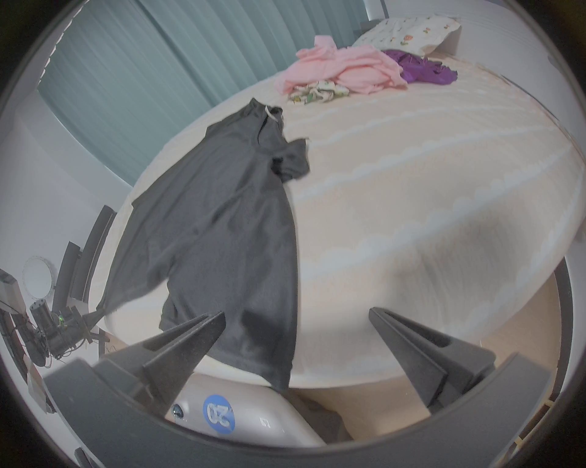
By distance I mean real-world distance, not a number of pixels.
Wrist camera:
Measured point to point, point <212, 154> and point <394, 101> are 35.8 cm apart.
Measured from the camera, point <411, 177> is 11.7 cm away.
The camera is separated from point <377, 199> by 12.0 cm.
